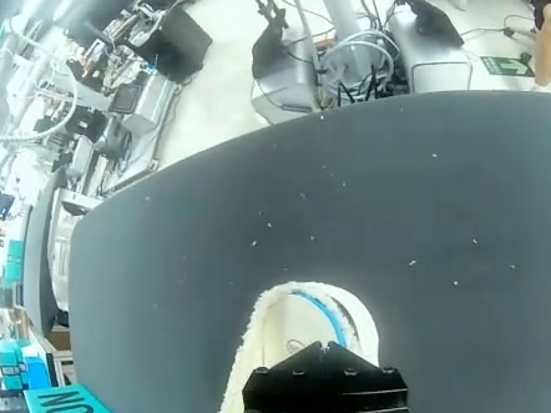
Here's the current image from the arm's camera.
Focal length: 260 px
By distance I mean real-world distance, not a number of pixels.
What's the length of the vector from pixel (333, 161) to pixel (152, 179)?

approx. 0.237 m

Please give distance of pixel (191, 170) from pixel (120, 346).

approx. 0.251 m

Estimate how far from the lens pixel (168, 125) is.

approx. 1.736 m

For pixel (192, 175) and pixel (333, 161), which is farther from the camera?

pixel (192, 175)

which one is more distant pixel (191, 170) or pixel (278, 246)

pixel (191, 170)

